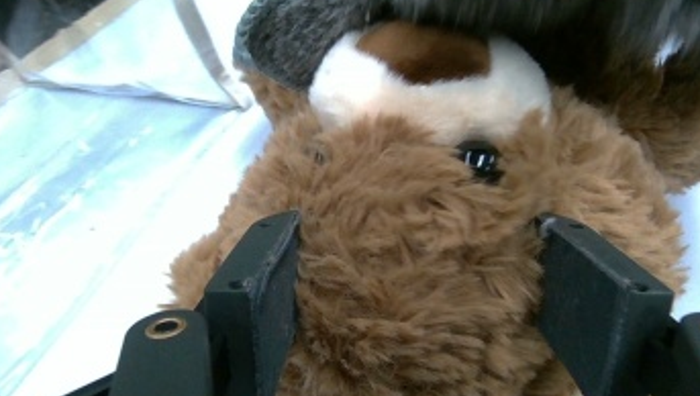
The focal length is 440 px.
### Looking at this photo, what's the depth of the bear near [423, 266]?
3.5 inches.

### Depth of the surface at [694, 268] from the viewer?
7.2 inches.

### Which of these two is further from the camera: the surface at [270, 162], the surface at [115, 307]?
The surface at [115, 307].

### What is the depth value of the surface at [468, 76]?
4.5 inches.

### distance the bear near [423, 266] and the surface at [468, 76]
2.1 inches.

